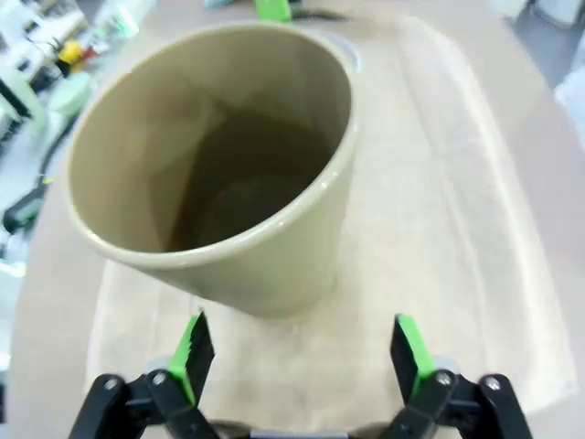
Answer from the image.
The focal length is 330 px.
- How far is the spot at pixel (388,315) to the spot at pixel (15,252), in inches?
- 24.0 in.
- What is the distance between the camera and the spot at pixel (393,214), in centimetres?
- 23.4 cm.
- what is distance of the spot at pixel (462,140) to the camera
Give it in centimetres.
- 24.7 cm.
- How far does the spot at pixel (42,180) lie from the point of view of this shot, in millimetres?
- 518 mm.
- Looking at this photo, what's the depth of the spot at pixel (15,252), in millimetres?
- 437 mm.
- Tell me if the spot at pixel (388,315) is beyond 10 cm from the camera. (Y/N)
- Y.
